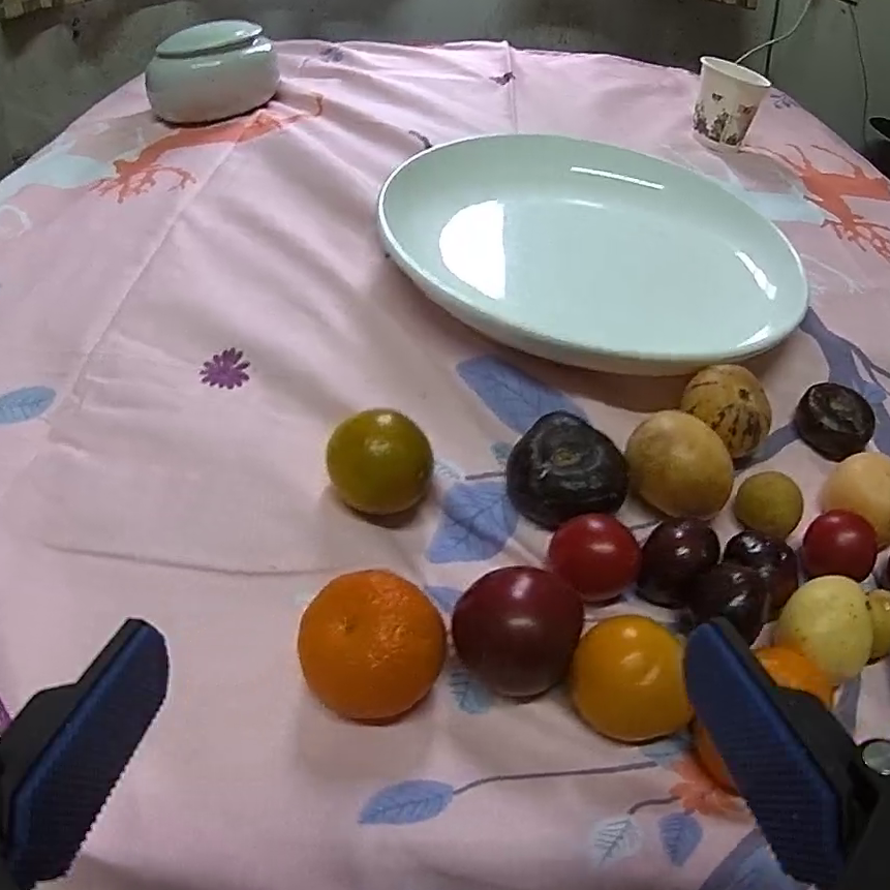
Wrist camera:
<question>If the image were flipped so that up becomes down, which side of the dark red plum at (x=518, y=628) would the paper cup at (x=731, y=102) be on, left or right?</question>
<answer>right</answer>
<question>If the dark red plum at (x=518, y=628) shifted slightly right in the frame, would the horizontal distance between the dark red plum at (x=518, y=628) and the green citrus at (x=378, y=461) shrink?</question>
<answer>no</answer>
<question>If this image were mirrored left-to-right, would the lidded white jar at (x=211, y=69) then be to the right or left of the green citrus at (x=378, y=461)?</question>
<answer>right</answer>
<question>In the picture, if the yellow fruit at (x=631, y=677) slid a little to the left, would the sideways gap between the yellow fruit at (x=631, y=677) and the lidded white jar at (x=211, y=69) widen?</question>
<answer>no</answer>
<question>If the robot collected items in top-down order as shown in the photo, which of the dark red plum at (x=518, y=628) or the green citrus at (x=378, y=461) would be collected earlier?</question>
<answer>the green citrus</answer>
